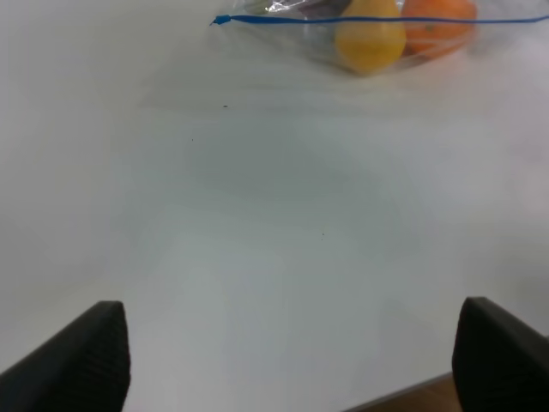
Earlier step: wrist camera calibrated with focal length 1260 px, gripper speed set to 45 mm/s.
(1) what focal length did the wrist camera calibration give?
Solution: The calibration gave a focal length of 1260 px.
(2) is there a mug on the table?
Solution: No, no mug in view.
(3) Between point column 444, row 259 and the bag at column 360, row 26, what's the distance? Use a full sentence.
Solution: distance from point column 444, row 259 to the bag at column 360, row 26 is roughly 22.7 cm
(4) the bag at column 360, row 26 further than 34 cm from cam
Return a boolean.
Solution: True
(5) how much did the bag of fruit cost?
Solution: Can't tell from the photo.
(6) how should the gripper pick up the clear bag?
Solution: Pinch it gently by the blue strip along its edge so the contents don't get squeezed.
